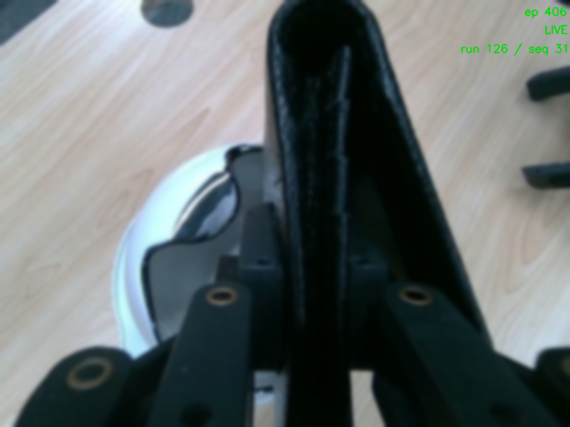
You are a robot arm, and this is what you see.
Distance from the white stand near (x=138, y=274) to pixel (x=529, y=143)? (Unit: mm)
around 336 millimetres
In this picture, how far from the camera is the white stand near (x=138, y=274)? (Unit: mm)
around 170 millimetres
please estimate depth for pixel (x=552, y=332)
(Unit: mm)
around 291 millimetres
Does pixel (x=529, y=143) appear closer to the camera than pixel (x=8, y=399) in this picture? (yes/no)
no
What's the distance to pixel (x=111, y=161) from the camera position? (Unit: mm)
around 294 millimetres
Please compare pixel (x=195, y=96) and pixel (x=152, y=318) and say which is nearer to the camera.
pixel (x=152, y=318)
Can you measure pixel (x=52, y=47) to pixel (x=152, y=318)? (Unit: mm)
around 285 millimetres
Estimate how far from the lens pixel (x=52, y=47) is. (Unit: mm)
around 319 millimetres
